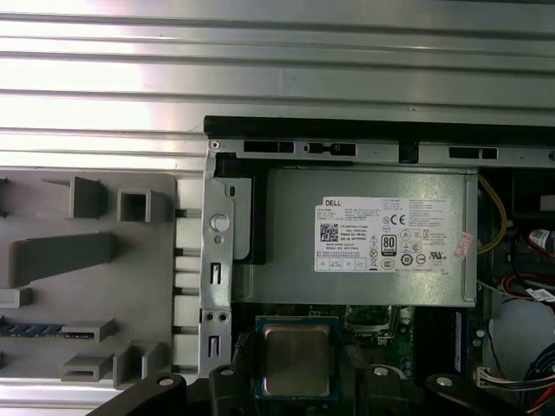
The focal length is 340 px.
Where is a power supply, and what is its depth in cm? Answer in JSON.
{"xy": [373, 243], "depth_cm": 19.5}
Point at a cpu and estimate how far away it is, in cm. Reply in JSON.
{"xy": [297, 357], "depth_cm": 15.2}
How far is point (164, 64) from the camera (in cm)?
35.5
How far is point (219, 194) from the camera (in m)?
0.181
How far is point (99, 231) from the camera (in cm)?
34.4
